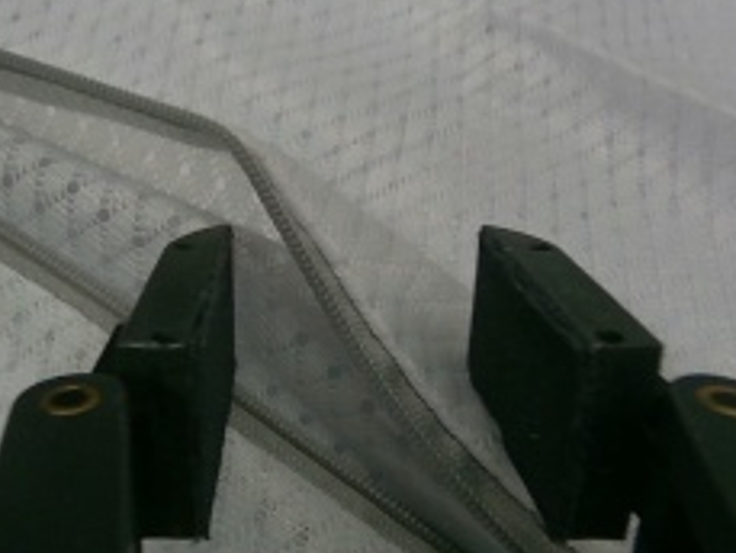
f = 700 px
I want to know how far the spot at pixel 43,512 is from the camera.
Approx. 5.2 centimetres.
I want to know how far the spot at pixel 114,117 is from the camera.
Approx. 12.3 centimetres.
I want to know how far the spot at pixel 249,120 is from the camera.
Approx. 13.4 centimetres.
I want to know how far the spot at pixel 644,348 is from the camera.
Approx. 7.1 centimetres.
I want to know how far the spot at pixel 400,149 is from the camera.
Approx. 13.7 centimetres.
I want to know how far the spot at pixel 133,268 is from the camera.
Approx. 10.0 centimetres.
